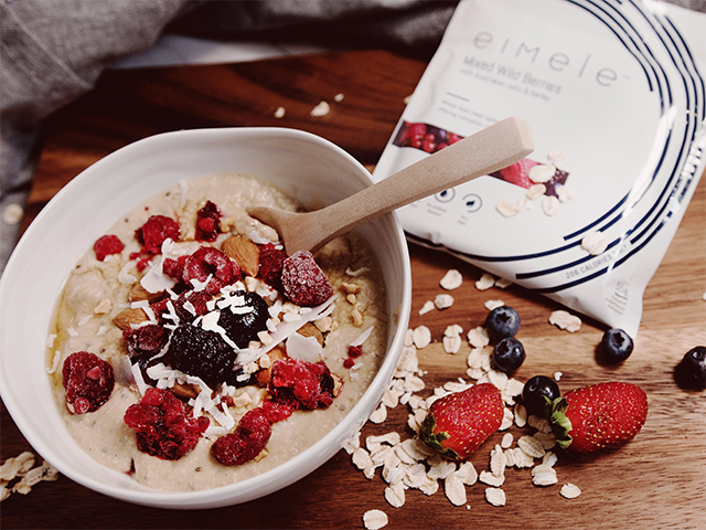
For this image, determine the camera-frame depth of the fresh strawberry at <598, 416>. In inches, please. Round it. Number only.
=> 12
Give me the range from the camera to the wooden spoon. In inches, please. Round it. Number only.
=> 11
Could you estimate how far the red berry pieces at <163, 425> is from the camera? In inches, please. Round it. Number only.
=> 11
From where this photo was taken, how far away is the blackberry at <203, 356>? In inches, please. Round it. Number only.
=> 11
